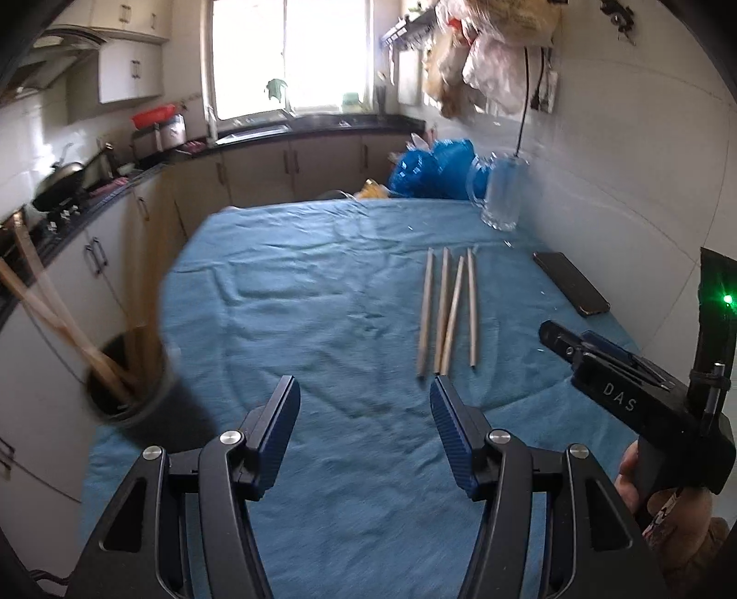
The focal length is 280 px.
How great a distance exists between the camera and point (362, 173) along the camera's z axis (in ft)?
4.532

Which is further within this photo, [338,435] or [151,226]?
[151,226]

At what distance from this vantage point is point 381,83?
1385mm

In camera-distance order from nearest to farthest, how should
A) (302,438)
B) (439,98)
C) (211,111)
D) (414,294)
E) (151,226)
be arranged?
(302,438) < (414,294) < (439,98) < (151,226) < (211,111)

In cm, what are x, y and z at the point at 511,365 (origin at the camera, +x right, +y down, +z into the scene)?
(15.3, 6.0, 26.6)

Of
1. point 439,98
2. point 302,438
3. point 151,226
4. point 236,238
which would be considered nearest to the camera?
point 302,438

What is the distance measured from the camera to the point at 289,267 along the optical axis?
0.385m

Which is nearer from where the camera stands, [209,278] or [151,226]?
[209,278]

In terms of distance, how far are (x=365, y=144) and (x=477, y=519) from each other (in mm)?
1506

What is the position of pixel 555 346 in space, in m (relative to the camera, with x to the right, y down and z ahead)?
(0.126, 0.026, 0.157)

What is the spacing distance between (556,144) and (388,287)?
0.572m

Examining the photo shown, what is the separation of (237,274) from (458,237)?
365 millimetres

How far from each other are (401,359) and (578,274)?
0.366 meters

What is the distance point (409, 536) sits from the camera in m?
0.148

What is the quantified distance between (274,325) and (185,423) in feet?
0.475

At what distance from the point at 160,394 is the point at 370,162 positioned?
1470 millimetres

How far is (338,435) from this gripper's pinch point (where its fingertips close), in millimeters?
108

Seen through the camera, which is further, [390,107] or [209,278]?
[390,107]

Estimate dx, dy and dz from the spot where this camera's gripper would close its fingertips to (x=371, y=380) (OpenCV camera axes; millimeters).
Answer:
(5, 31, 123)

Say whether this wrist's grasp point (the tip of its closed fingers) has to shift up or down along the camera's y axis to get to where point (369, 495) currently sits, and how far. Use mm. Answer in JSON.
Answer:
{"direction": "down", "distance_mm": 101}

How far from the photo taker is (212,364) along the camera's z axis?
25.5cm

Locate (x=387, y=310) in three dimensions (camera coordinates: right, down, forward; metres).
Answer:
(0.024, 0.002, 0.325)

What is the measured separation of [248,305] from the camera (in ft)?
1.065

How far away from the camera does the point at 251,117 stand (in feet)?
5.016

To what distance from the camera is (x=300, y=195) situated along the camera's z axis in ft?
4.614

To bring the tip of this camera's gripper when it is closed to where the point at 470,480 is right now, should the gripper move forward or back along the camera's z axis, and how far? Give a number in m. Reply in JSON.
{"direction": "back", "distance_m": 0.069}

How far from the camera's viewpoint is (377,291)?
1.147 ft
